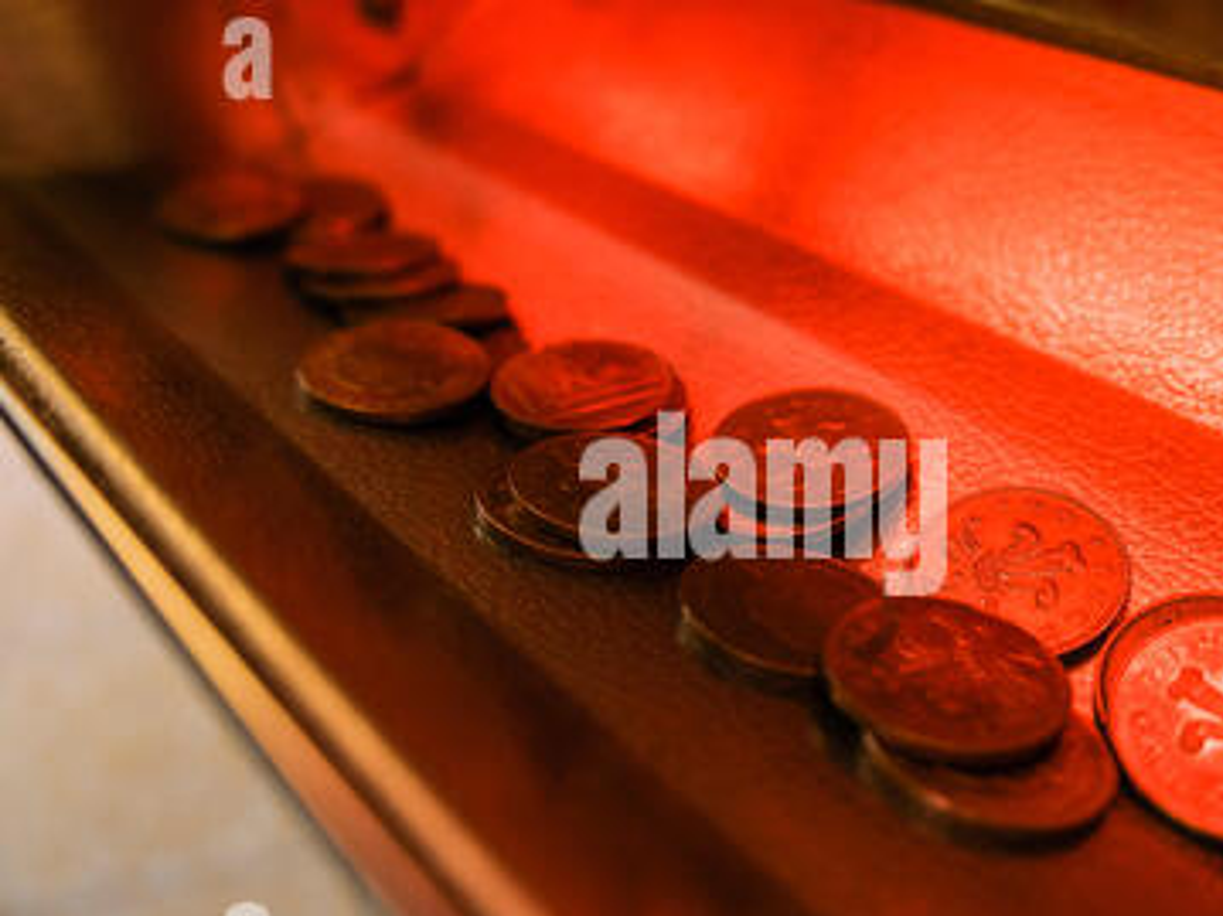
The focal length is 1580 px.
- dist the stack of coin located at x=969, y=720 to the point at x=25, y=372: 0.109 meters
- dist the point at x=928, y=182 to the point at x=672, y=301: 0.033 meters
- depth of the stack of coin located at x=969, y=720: 0.129 meters
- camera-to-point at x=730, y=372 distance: 0.179 meters
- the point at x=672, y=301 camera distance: 0.190 meters
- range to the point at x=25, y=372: 0.170 meters
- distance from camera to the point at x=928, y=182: 0.184 meters
